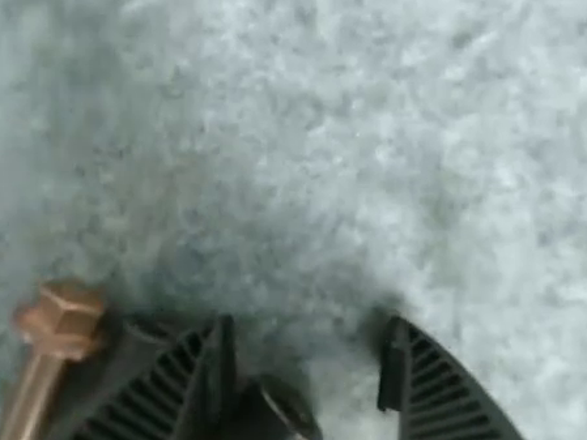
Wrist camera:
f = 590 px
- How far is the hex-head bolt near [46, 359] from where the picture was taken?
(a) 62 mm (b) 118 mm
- b
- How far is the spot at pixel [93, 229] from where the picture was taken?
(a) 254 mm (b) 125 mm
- b
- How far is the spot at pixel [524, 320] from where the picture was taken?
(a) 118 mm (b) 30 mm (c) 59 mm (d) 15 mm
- a
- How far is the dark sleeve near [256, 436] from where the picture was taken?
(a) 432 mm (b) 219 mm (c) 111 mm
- c
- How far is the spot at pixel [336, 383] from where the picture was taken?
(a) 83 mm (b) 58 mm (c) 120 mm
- c
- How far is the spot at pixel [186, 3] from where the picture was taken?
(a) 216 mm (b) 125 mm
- b
